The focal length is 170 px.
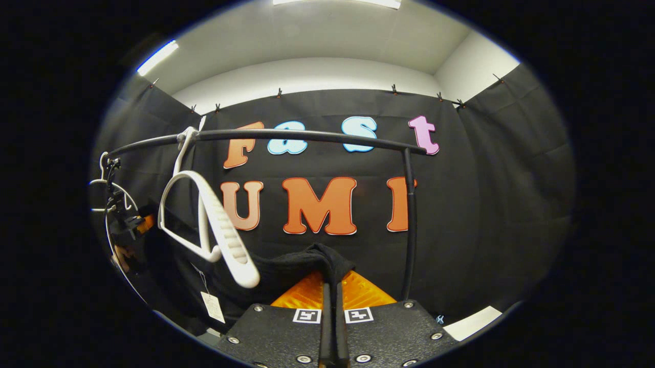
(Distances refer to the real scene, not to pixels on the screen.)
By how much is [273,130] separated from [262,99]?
1023 mm

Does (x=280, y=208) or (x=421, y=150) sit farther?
(x=280, y=208)

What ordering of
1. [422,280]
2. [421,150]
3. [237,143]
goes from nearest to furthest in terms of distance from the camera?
[421,150]
[422,280]
[237,143]

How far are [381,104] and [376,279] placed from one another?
3.722 ft

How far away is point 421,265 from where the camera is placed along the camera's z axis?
2.288 feet

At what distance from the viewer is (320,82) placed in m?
1.107

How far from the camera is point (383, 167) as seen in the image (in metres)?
0.796

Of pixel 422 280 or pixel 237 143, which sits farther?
pixel 237 143

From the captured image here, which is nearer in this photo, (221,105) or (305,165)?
(305,165)

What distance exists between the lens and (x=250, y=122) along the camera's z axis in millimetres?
934

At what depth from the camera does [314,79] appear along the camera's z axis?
1119 millimetres

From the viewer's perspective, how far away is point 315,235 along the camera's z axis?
2.574 ft

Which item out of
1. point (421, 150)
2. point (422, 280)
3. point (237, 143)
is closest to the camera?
point (421, 150)

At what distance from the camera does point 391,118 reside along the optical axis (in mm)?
823

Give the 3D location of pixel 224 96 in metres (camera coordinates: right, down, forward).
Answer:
(-0.978, -0.982, 1.084)

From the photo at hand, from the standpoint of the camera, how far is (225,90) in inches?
43.21

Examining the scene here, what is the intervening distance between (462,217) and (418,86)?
1.410 m

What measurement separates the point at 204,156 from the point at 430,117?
62.33 inches

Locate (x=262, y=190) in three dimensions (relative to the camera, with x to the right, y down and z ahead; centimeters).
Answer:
(-36.2, 1.9, 85.9)

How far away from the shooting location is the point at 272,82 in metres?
1.091

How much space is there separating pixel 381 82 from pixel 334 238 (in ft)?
4.822

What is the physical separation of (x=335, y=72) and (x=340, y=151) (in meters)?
1.031

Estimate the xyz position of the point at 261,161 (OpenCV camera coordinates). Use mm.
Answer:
(-385, -171, 886)
